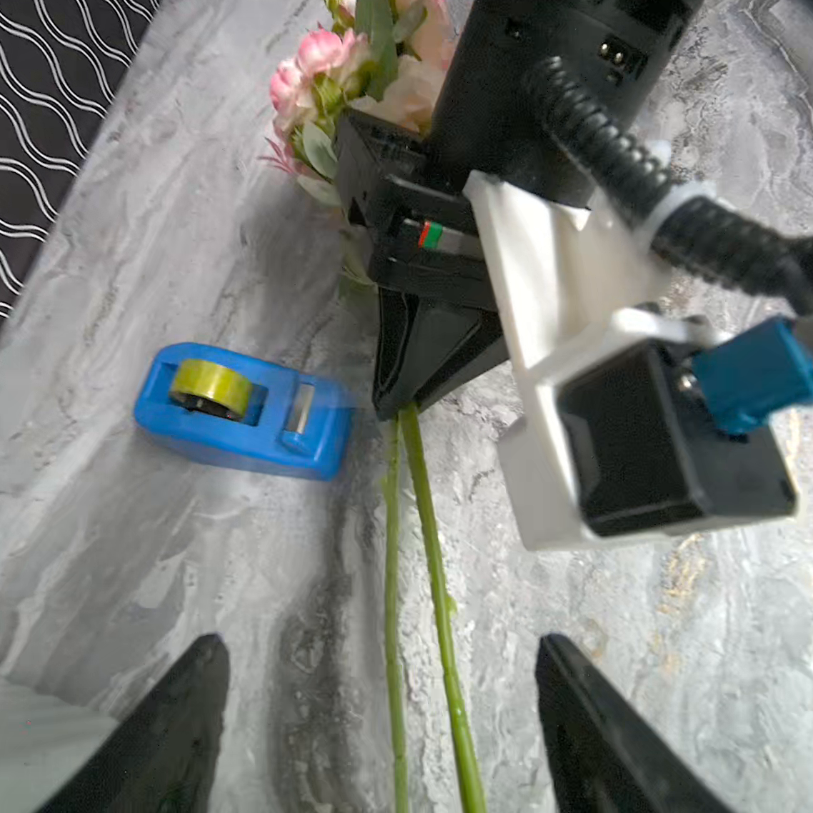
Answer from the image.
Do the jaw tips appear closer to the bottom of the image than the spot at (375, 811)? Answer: no
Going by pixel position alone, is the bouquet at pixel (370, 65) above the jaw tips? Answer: yes
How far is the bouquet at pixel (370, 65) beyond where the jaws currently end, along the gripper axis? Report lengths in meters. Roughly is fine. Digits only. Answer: 0.17
